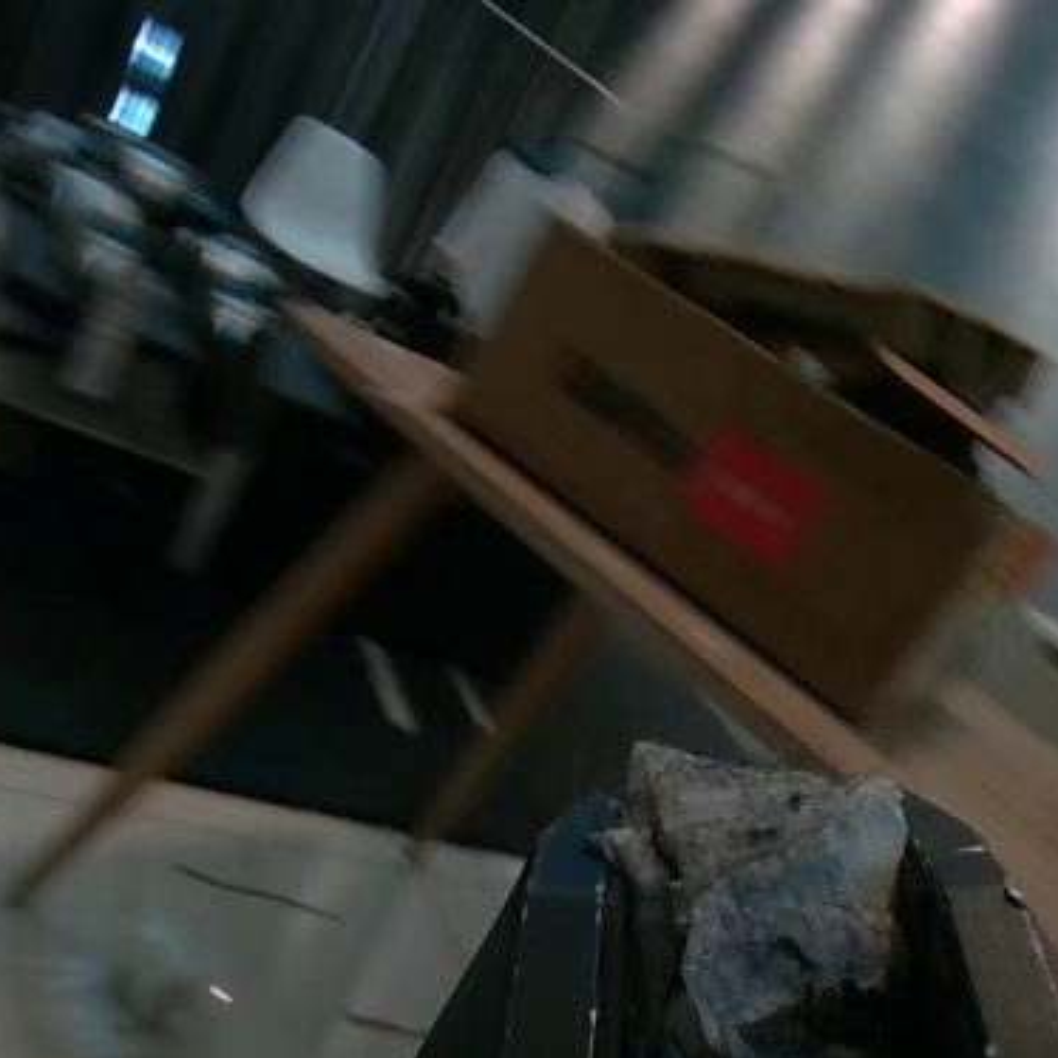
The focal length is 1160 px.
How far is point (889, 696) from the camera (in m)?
0.876
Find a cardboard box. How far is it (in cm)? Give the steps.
Pixel: (778, 503)
Edges: (548, 236), (992, 575)
Size in the image = √((992 - 548)² + (575 - 236)²) = 559 px
Actual size ≈ 45.7 cm
Distance = focal length · actual size / size in the image = 1160 · 45.7 / 559 = 94.8 cm
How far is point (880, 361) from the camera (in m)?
0.974
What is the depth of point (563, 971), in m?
0.076
